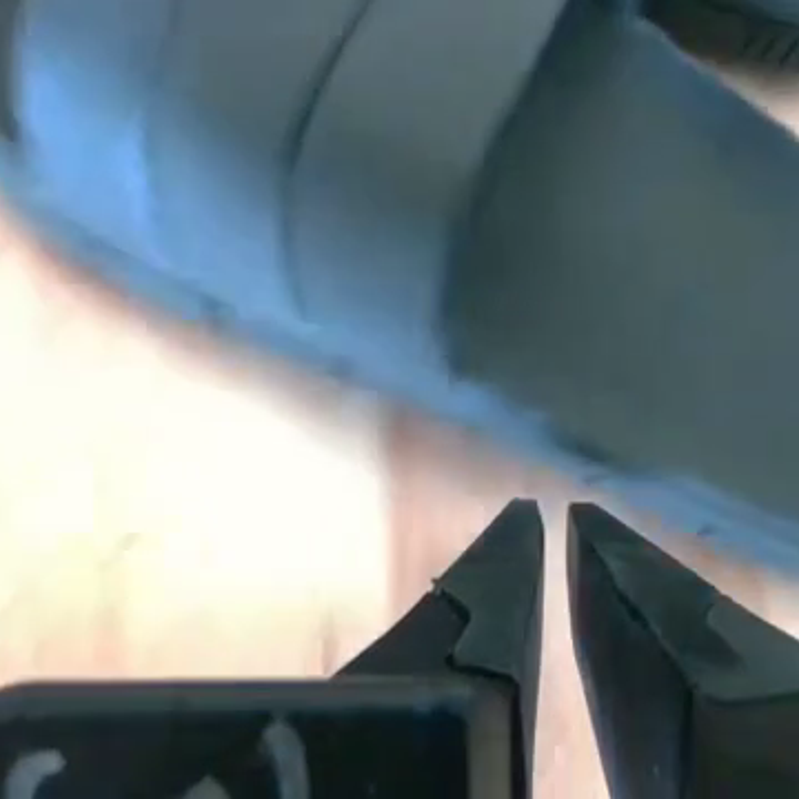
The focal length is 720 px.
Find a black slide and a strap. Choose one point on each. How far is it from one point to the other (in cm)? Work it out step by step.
Black slide: pixel (451, 191), depth ≈ 8.8 cm
Strap: pixel (431, 74), depth ≈ 8.6 cm
Gap in the image plane ≈ 1.4 cm
Depth gap = 8.8 − 8.6 = 0.2 cm
Straight-line distance = √(gap in the image plane² + depth gap²) = √(1.4² + 0.2²) = 1.4 cm
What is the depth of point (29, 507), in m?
0.11
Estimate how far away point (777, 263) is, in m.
0.14
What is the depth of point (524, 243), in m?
0.12
